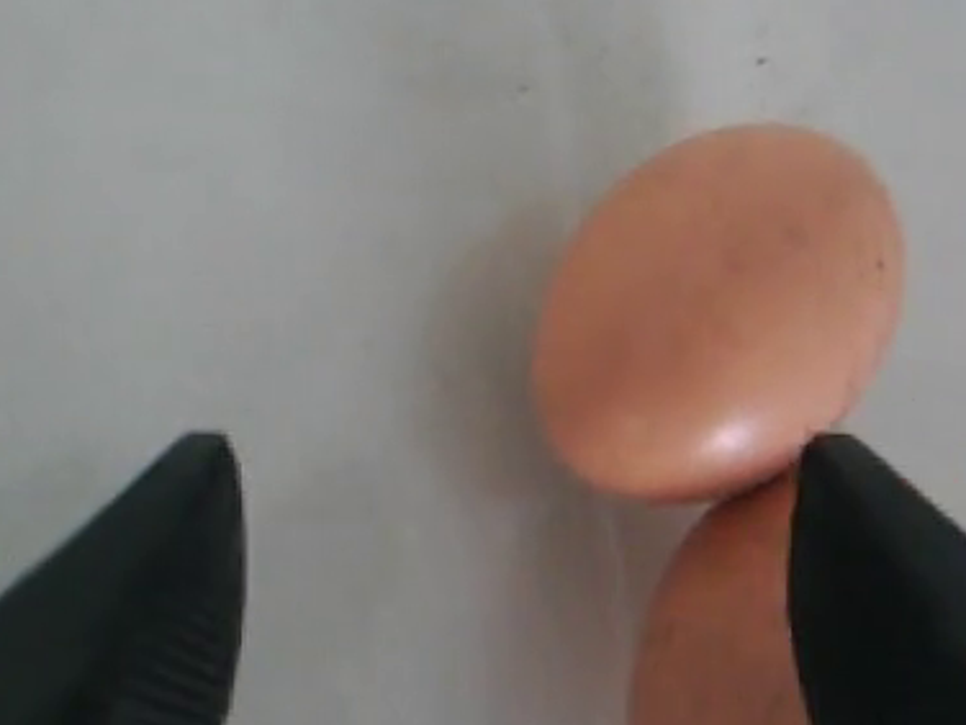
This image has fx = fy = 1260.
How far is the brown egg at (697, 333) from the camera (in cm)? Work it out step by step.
True size ≈ 5.2 cm
Edges: (568, 463), (866, 165)
Apparent size = sqrt((866 - 568)^2 + (463 - 165)^2) = 421 px
Depth = focal length * true size / apparent size = 1260 * 5.2 / 421 = 15.6 cm
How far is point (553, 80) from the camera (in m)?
0.195
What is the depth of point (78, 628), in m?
0.082
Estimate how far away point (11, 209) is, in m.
0.154
